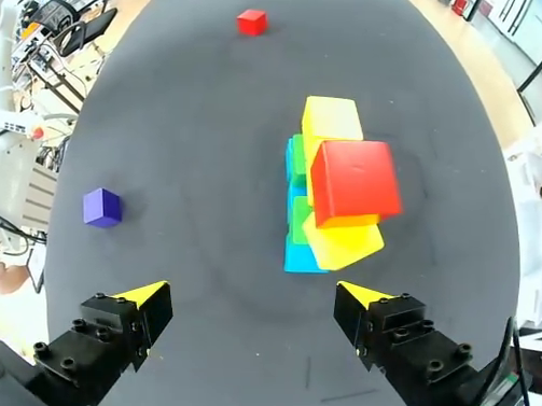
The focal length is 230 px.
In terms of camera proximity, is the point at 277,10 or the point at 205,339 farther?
the point at 277,10

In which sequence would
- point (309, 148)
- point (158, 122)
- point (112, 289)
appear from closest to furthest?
point (309, 148), point (112, 289), point (158, 122)

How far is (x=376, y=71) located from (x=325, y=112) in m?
0.202

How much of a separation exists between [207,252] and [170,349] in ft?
0.341

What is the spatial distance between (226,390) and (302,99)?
303 mm

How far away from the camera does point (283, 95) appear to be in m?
0.230

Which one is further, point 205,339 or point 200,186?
point 200,186

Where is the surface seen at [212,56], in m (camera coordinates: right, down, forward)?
(-0.076, -0.197, 0.253)

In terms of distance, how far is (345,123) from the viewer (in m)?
0.120

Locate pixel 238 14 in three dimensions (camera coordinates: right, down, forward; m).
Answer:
(-0.050, -0.320, 0.285)

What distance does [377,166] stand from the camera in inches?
3.17

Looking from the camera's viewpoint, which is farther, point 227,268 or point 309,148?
point 227,268

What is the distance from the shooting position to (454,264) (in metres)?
0.177

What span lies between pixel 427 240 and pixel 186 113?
0.938ft

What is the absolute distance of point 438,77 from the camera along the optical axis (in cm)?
24.3

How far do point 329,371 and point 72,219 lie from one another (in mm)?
325

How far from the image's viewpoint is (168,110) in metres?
0.231

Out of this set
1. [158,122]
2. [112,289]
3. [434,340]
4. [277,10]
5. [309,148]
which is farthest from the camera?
[277,10]

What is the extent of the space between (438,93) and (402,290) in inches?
10.75

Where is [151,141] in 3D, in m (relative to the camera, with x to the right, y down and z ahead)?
(-0.131, -0.068, 0.220)

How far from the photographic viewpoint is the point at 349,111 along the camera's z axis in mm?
123

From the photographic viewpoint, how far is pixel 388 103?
0.743 ft

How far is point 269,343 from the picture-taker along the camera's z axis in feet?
0.550
